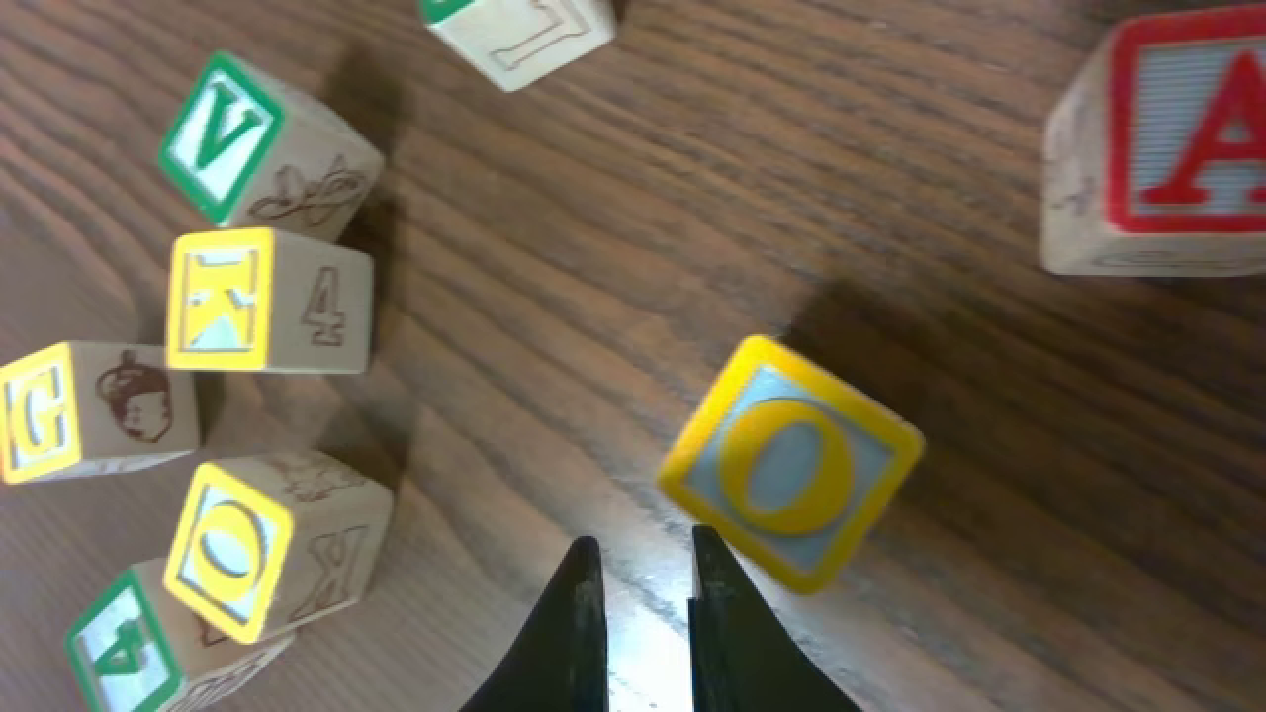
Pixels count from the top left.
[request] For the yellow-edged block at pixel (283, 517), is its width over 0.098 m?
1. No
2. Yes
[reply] 1
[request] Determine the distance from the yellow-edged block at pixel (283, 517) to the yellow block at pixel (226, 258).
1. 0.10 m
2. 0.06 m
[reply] 2
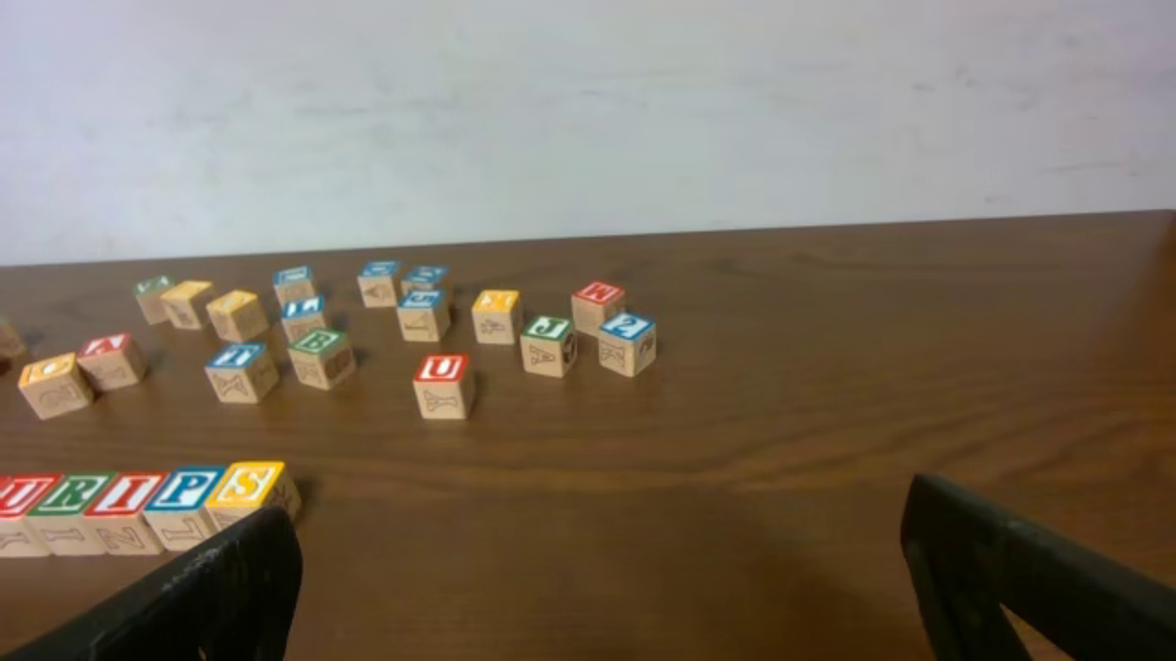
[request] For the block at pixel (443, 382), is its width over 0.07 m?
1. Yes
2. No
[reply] 2
